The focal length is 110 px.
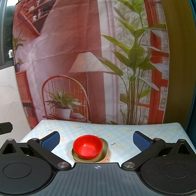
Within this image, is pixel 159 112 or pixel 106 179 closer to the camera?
pixel 106 179

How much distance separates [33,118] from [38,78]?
1.426ft

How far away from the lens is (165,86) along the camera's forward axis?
0.568m

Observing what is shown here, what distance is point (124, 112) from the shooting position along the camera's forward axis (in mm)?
704

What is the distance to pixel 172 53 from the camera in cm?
52.7

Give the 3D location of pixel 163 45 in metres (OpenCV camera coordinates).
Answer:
(0.359, -0.293, 0.494)

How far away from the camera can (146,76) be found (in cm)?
58.7

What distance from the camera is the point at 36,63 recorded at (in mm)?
754

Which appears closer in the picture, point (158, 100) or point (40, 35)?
point (158, 100)

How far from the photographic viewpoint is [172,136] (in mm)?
475

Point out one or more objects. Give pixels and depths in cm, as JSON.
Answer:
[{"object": "table", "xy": [117, 131], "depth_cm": 60.7}, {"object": "printed backdrop", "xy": [86, 60], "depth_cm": 65.1}]

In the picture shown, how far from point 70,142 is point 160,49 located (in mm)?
699

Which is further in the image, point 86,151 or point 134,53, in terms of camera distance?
point 134,53

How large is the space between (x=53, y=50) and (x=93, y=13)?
361 millimetres

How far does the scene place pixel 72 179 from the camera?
0.139ft

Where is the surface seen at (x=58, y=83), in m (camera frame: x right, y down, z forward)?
(-0.277, -0.108, 0.758)

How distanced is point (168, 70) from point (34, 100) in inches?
40.85

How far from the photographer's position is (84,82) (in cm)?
70.5
